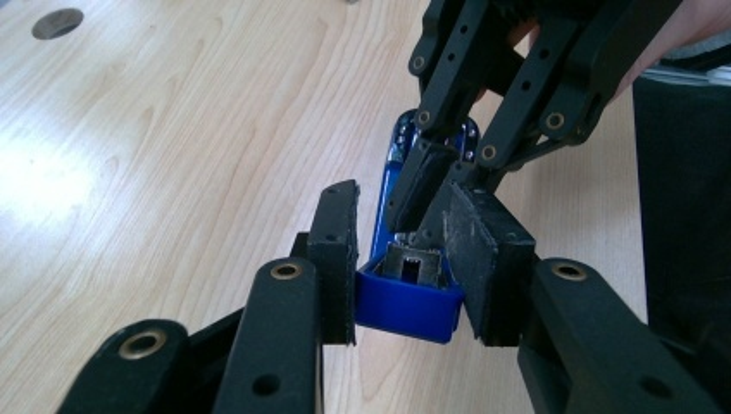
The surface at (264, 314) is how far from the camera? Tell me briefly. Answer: Approximately 2.4 in.
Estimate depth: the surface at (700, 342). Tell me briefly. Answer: I'd say 8.9 in.
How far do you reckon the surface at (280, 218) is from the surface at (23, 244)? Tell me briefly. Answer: 6.7 in or so.
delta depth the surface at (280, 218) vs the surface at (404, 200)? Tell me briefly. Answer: Close to 3.2 in.
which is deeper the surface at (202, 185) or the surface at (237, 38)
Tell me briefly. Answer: Farther: the surface at (237, 38)
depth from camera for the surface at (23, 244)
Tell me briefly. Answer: Depth: 9.5 in.
